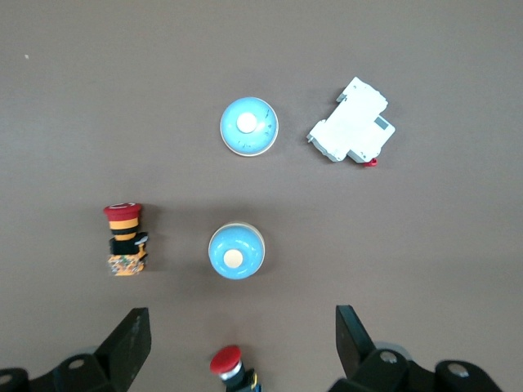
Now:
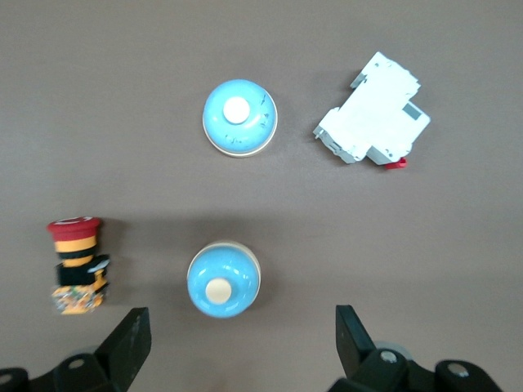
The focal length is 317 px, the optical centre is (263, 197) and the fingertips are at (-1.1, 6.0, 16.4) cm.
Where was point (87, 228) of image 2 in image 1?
[132, 211]
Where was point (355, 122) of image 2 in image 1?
[338, 131]
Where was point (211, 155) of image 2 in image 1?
[226, 155]
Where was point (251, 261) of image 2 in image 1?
[257, 237]
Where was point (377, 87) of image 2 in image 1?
[354, 104]
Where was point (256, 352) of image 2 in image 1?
[262, 307]
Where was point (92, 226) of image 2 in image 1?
[136, 210]
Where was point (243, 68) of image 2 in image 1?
[251, 85]
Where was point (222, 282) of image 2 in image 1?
[236, 253]
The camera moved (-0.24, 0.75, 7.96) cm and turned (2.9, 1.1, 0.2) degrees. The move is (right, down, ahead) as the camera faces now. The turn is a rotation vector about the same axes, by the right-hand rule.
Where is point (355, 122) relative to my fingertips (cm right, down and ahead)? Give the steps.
In image 1: (338, 131)
Lens distortion: small
Without the rotation = (338, 131) rotated by (-2.9, -1.1, -0.2) degrees = (331, 148)
Disparity in y = 148 - 122 = 26 px
Pixels from centre = 148 - 197 = -49 px
Depth = (focal length × move down - pixels from centre × move ahead) / disparity = (317 × 0.75 - (-49) × 7.96) / 26 = (237.75 - (-390.04)) / 26 = 627.79 / 26 = 24.1 cm
Right of the camera = (x - centre x) × depth / focal length = (355 - 263) × 24.1 / 317 = 7.0 cm
Down from the camera = (y - centre y) × depth / focal length = (122 - 197) × 24.1 / 317 = -5.7 cm
Offset = (right, down, depth) - fingertips = (7.0, -5.7, 24.1) - (-1.1, 6.0, 16.4) = (8.1, -11.7, 7.7) cm
Would the fingertips close on that exact spot? no
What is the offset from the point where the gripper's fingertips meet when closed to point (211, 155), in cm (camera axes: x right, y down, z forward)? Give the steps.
In image 1: (226, 155)
Lens distortion: small
Without the rotation = (226, 155) rotated by (-2.9, -1.1, -0.2) degrees = (220, 171)
Disparity in y = 171 - 155 = 16 px
Pixels from centre = 171 - 197 = -26 px
Depth = (focal length × move down - pixels from centre × move ahead) / disparity = (317 × 0.75 - (-26) × 7.96) / 16 = (237.75 - (-206.96)) / 16 = 444.71 / 16 = 27.8 cm
Right of the camera = (x - centre x) × depth / focal length = (211 - 263) × 27.8 / 317 = -4.6 cm
Down from the camera = (y - centre y) × depth / focal length = (155 - 197) × 27.8 / 317 = -3.7 cm
Offset = (right, down, depth) - fingertips = (-4.6, -3.7, 27.8) - (-1.1, 6.0, 16.4) = (-3.5, -9.7, 11.4) cm
Would the fingertips close on that exact spot? no
